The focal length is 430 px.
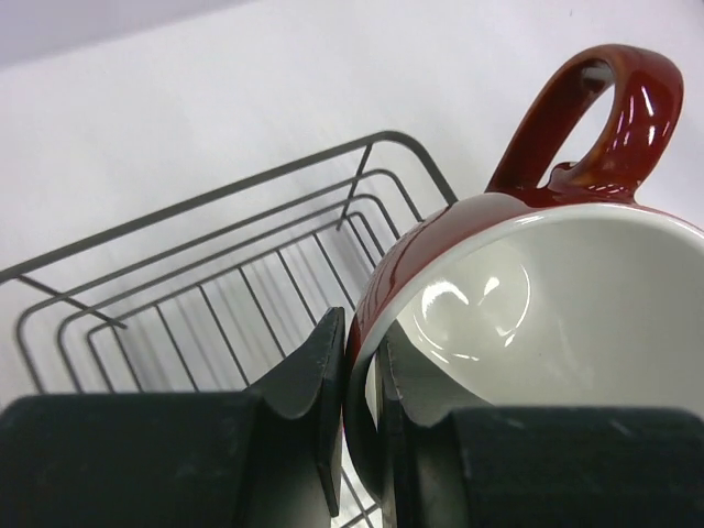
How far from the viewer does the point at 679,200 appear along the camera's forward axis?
0.45 meters

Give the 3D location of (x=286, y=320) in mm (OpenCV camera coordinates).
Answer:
(-53, 42, 322)

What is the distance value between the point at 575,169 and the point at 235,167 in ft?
0.95

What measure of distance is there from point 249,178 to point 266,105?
7.7 centimetres

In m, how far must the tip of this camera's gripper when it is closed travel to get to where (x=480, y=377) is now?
0.05

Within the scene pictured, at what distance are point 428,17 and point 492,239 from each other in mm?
420

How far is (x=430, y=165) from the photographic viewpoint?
38.9 centimetres

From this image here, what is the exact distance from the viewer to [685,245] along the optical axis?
104 mm

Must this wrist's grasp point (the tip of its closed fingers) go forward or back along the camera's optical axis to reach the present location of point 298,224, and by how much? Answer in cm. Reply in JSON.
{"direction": "forward", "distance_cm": 19.6}

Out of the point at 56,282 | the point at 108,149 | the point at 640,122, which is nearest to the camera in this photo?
the point at 640,122

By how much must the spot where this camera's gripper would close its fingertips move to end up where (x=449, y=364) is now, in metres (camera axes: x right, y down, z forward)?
(0.034, 0.019, 0.013)

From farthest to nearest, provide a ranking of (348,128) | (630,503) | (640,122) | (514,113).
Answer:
(514,113), (348,128), (640,122), (630,503)

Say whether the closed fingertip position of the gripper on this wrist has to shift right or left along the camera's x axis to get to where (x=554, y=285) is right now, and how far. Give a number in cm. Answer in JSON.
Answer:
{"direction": "right", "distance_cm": 6.7}

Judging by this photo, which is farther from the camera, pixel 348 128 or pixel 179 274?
pixel 348 128

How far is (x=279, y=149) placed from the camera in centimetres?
36.0

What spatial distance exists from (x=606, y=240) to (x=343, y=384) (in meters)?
0.08

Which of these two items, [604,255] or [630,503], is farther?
[604,255]

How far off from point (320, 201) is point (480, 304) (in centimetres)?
22.3

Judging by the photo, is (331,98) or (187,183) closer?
(187,183)

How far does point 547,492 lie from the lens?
30mm

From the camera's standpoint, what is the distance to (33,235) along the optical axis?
0.30 metres

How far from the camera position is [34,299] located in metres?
0.29

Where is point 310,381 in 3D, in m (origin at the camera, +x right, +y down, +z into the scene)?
(-0.009, 0.023, 0.085)

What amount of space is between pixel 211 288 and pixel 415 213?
177 millimetres

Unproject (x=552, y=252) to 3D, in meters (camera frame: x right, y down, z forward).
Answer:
(0.063, -0.004, 0.139)

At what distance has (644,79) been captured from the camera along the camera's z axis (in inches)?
3.60

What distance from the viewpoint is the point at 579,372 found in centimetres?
14.9
